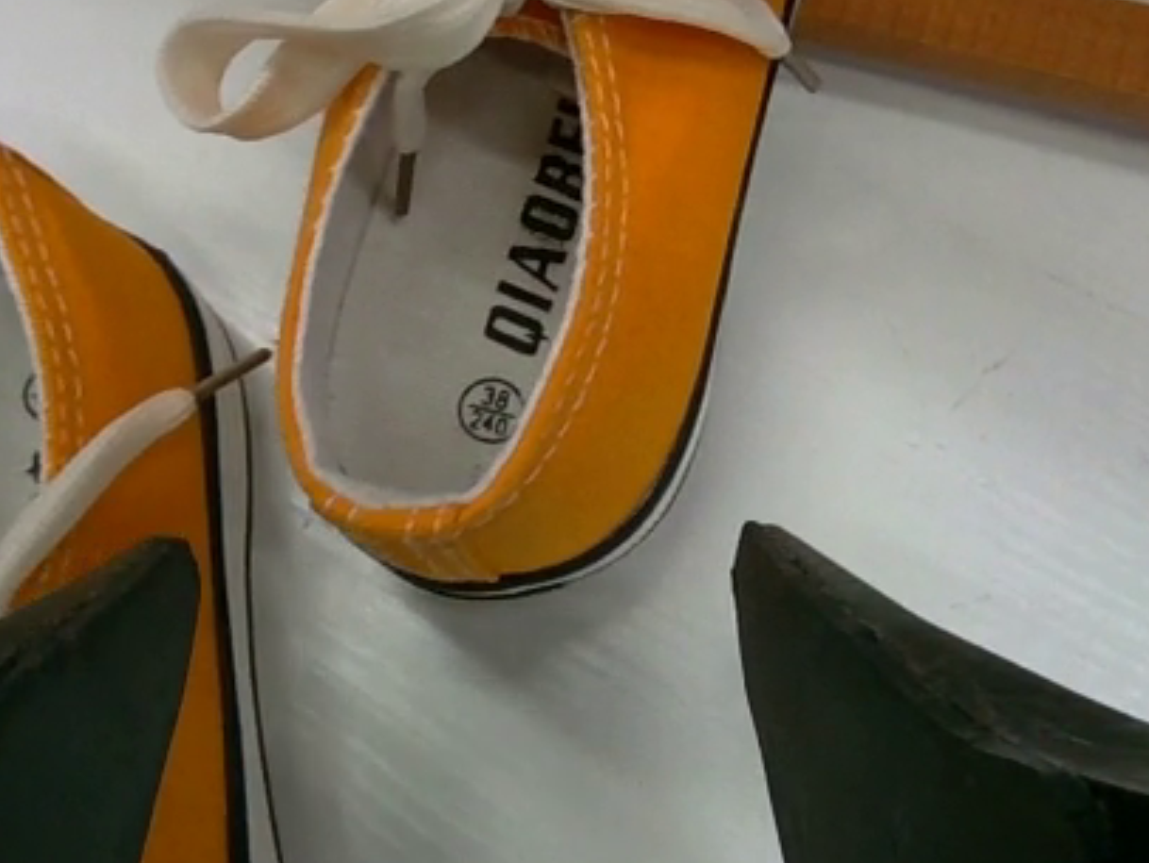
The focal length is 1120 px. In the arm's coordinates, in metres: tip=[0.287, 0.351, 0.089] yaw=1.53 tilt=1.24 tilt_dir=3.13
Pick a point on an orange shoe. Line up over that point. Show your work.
Orange shoe: at (1, 423)
Where the gripper would land: (470, 575)
Offset right in the image ≈ -0.092 m
Offset up in the image ≈ 0.039 m
Image right, in the arm's axes = (cos(yaw), sin(yaw)) = (cos(1.53), sin(1.53)) = (0.041, 0.999)
Image up, in the arm's axes = (-sin(yaw), cos(yaw)) = (-0.999, 0.041)
Move = offset right × image right + offset up × image up = -0.092 × (0.041, 0.999) + 0.039 × (-0.999, 0.041) = (-0.043, -0.090) m
Goal = tip + move = (0.287, 0.351) + (-0.043, -0.090) = (0.244, 0.261) m
Distance to move = √((-0.043)² + (-0.090)²) = 0.100 m
Lined up before the move (within 0.02 m)? 0.100 ≥ 0.02, so no
